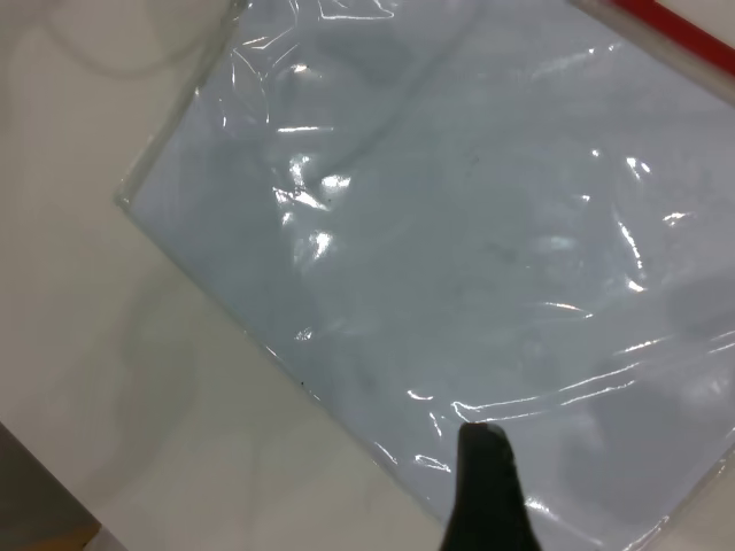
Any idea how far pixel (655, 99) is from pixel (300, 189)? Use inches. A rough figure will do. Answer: 7
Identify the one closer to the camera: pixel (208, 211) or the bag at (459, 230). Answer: bag at (459, 230)
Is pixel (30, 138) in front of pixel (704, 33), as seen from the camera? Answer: Nope.
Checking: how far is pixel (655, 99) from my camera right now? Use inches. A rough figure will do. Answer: 12
